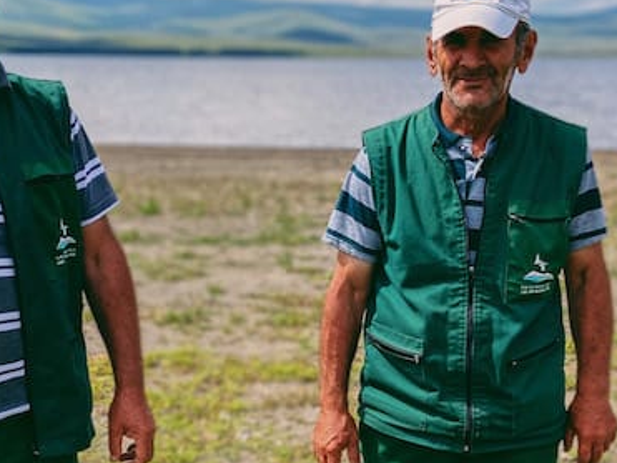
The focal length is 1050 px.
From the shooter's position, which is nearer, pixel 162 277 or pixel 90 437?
pixel 90 437

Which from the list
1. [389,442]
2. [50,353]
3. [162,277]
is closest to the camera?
[50,353]

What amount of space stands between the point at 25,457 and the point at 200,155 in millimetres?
29183

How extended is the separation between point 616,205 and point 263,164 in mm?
11728

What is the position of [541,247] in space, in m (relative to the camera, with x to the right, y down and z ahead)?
(0.80, 0.06, 3.71)

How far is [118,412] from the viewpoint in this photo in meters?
3.65

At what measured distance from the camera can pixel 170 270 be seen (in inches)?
525

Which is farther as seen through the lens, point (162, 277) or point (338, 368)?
point (162, 277)

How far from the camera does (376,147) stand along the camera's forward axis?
383 cm

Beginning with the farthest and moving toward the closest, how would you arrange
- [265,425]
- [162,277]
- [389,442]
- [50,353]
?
[162,277] → [265,425] → [389,442] → [50,353]

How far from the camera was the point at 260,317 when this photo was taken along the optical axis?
11.1m

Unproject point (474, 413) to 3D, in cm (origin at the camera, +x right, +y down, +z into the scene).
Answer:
(59, 64, 370)

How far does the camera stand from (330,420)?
399 cm

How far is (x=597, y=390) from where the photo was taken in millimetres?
3973

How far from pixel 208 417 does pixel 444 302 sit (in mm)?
4528

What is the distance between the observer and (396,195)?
3.79 metres

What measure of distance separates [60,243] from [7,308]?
0.26m

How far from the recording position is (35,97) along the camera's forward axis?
3.34 meters

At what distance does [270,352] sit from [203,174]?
16460mm

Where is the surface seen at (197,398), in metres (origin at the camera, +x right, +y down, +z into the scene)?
(-0.89, 1.33, 8.27)

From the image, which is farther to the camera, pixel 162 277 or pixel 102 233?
pixel 162 277

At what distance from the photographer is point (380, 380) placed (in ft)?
12.7

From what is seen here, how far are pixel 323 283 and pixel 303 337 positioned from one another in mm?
2475
